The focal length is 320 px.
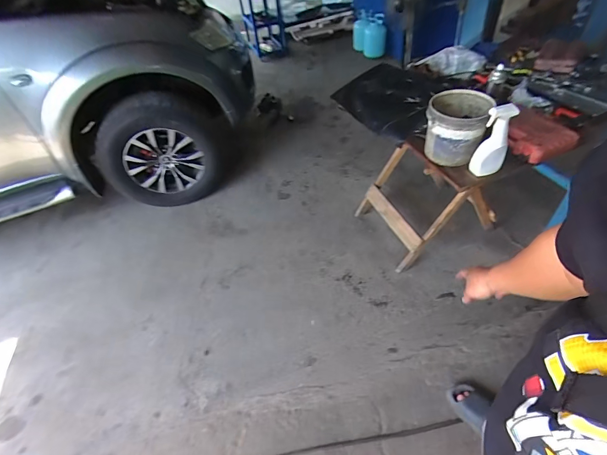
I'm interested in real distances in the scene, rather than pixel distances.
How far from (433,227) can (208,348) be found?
120.8cm

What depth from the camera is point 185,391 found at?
55.41 inches

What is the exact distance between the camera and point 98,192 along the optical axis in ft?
5.98

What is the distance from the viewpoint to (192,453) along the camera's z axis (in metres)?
1.24

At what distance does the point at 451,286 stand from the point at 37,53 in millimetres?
2103

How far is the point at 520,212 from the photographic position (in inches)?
67.40

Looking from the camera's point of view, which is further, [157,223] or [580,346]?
[157,223]

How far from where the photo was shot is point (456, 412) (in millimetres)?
1233

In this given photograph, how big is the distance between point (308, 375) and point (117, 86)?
60.29 inches

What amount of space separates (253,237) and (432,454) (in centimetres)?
130.7

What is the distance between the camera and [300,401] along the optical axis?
1.33 m

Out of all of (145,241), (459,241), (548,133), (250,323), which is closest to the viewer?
(548,133)

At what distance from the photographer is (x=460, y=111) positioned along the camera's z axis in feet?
3.71

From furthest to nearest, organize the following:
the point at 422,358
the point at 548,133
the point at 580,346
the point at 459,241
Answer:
the point at 459,241, the point at 422,358, the point at 548,133, the point at 580,346

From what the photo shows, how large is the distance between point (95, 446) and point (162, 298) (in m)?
0.65

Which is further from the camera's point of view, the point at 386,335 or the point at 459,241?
the point at 459,241

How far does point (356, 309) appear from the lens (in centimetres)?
158.6

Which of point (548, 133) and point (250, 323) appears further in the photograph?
point (250, 323)

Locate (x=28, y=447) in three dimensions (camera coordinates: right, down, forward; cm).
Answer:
(-110.4, 88.6, 129.1)

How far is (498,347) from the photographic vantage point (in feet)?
4.59

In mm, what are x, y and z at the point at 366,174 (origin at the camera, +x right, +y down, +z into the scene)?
(455, -379, 2327)

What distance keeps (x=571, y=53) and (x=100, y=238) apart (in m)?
2.62

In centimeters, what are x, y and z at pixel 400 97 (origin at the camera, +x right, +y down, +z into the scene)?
(42.8, -57.3, 142.3)
